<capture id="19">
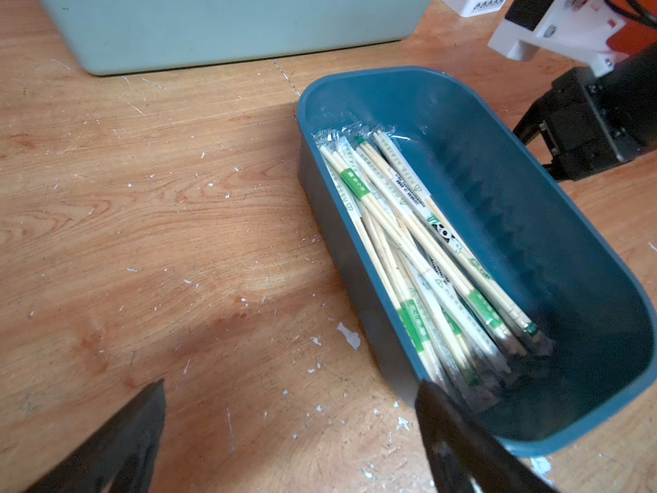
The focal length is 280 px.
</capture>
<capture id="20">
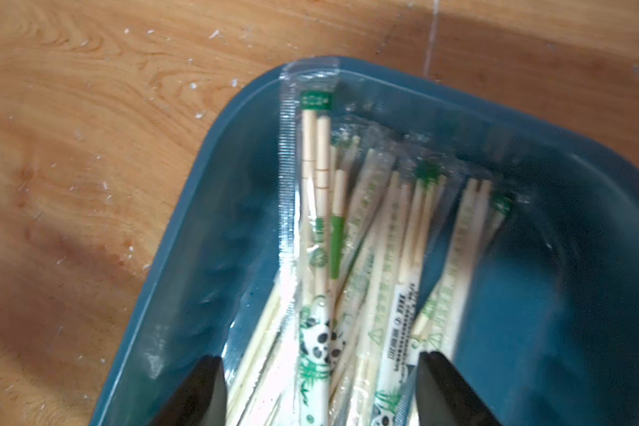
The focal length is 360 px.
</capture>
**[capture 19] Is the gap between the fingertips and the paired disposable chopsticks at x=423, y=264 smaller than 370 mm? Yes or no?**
Yes

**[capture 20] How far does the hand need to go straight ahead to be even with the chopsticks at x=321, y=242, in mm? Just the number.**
67

